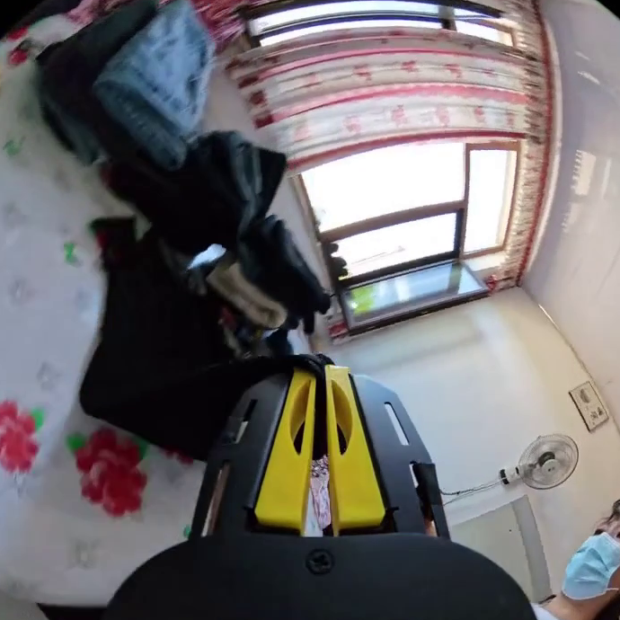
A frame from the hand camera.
**Find the distance between the surface at [527, 290] and the camera.
1) 5.0 metres
2) 3.5 metres
3) 2.5 metres
4) 7.1 metres**
3

**For this image, is the camera closer to the surface at [533, 242] or not, when compared with the surface at [230, 524]?
1) Yes
2) No**
2

**What's the camera depth reading for the surface at [438, 414]?
1) 1.8 metres
2) 2.7 metres**
1

**Distance of the surface at [517, 265] from the lens?
1) 2.3 metres
2) 1.3 metres**
1

**distance from camera to the surface at [447, 402]?
1) 3.2 metres
2) 1.9 metres**
2

**What depth does the camera see the surface at [325, 336] at?
1) 2.6 metres
2) 4.5 metres**
1

